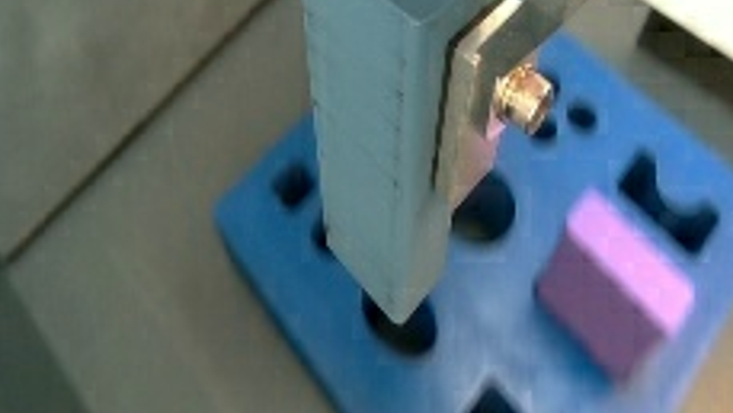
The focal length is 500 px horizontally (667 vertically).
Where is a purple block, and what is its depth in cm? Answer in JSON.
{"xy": [603, 280], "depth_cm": 21.5}
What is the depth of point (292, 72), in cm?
39.2
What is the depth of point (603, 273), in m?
0.213
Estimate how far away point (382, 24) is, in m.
0.112
